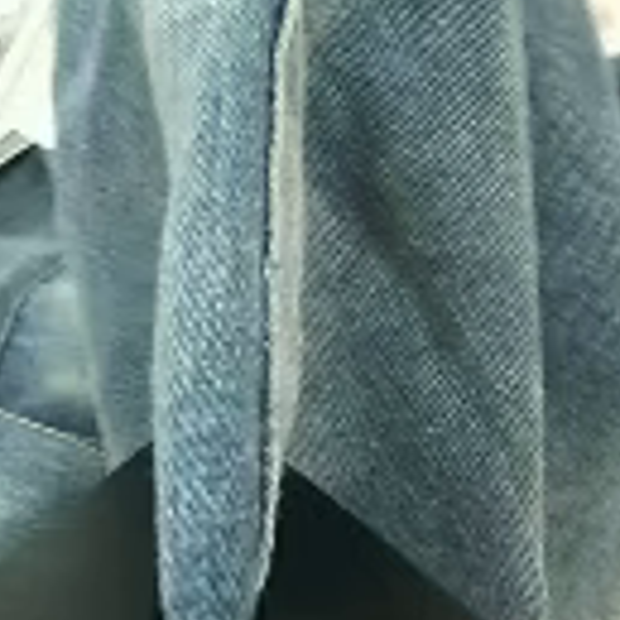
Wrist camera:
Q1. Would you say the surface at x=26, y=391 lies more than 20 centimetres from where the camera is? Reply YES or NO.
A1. YES

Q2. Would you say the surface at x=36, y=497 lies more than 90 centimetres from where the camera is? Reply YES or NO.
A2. NO

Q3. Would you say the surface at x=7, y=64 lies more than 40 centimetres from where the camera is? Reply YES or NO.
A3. YES

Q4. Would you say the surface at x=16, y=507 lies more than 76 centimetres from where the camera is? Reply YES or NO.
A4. NO

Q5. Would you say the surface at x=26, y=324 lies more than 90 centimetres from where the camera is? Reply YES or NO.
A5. NO

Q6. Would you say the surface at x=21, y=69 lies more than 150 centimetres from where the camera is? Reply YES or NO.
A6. NO

